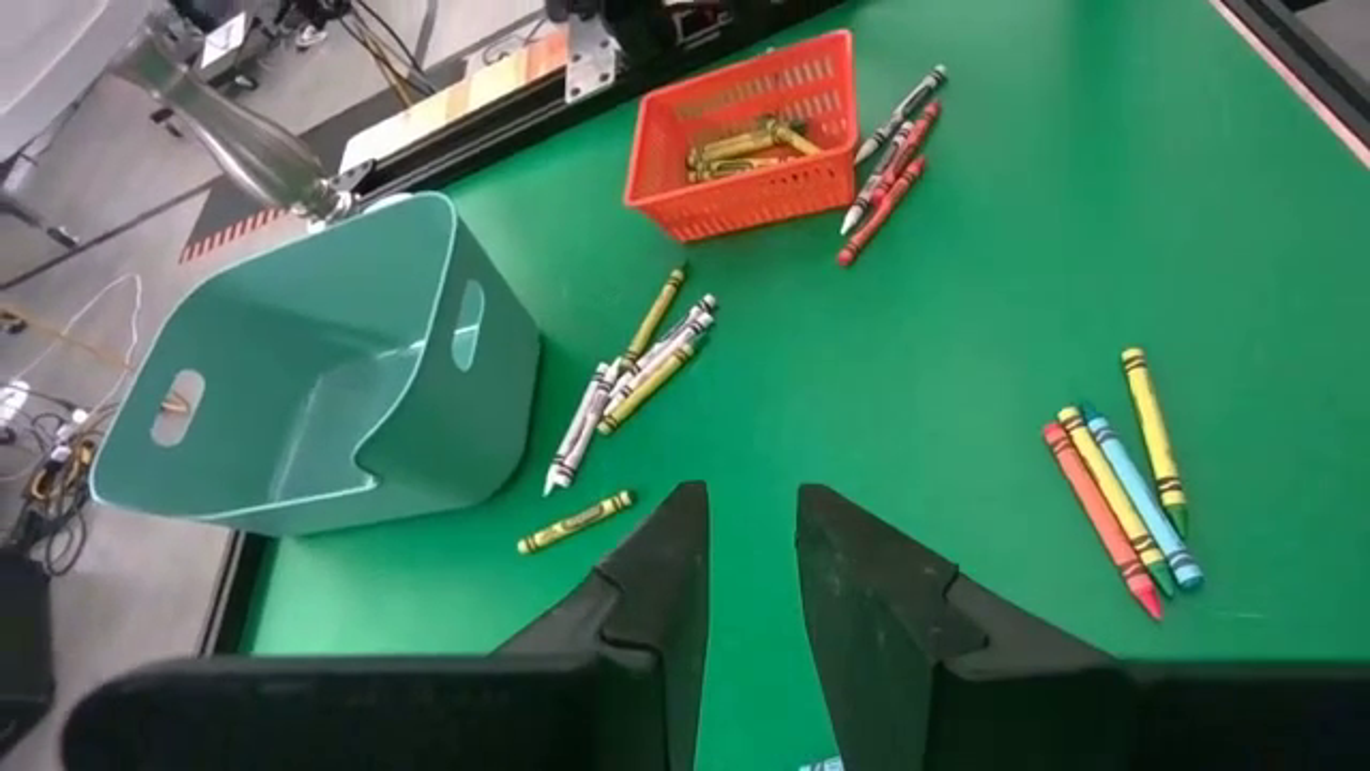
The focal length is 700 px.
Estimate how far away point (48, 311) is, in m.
3.309
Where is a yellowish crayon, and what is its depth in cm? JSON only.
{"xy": [1067, 416], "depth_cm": 32.1}
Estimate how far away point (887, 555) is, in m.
0.079
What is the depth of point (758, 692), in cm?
32.5
